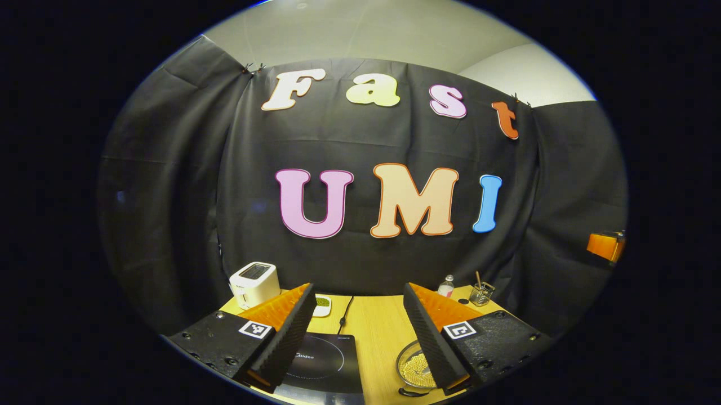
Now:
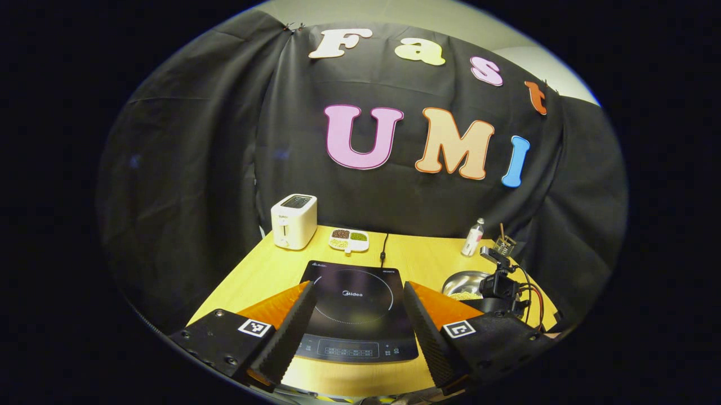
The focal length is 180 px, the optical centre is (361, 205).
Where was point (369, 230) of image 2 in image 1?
[334, 293]
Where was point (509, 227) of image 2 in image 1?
[488, 271]
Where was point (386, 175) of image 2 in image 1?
[342, 242]
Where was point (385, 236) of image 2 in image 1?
[349, 300]
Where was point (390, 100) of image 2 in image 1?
[340, 158]
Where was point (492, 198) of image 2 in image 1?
[464, 248]
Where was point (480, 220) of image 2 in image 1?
[448, 277]
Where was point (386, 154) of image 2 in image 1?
[339, 222]
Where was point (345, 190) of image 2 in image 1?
[303, 258]
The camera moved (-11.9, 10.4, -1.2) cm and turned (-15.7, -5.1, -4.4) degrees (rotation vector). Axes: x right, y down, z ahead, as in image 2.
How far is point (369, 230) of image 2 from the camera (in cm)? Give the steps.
Same point in image 1: (334, 293)
Lens distortion: too large to triangulate
Depth: about 80.7 cm
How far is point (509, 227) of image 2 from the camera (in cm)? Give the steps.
Same point in image 1: (488, 271)
Lens distortion: too large to triangulate
Depth: about 71.7 cm
